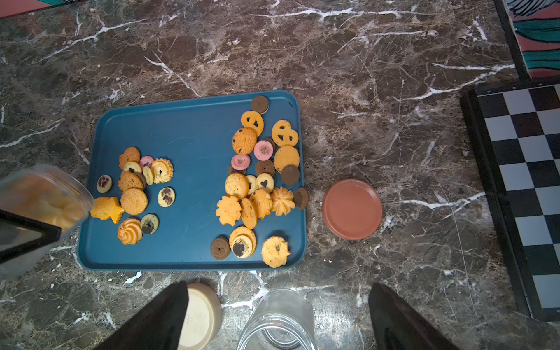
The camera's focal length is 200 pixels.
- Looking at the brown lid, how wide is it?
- Around 8.3cm.
